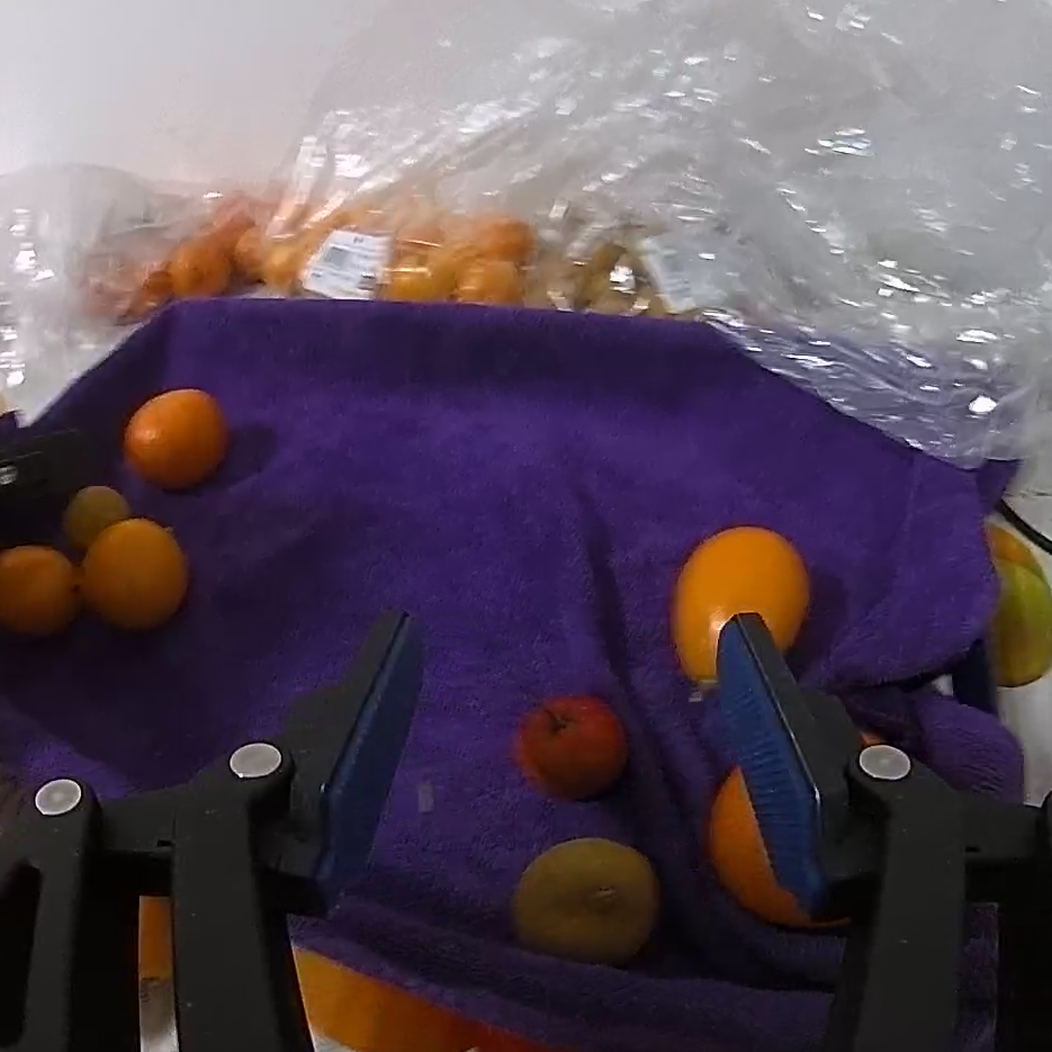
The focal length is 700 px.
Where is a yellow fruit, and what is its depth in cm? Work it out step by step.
Position in the image: (746, 571)
Opposite edges: (671, 626), (805, 569)
Size in pixels = √((805 − 671)² + (626 − 569)²) = 146 px
Actual size ≈ 3.4 cm
Distance = focal length × actual size / size in pixels = 700 × 3.4 / 146 = 16.3 cm
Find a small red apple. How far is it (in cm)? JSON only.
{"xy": [571, 748], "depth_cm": 13.4}
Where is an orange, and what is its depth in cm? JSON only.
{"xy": [177, 439], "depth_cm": 22.3}
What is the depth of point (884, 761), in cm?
7.3
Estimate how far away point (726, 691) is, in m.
0.112
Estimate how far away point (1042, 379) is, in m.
0.175
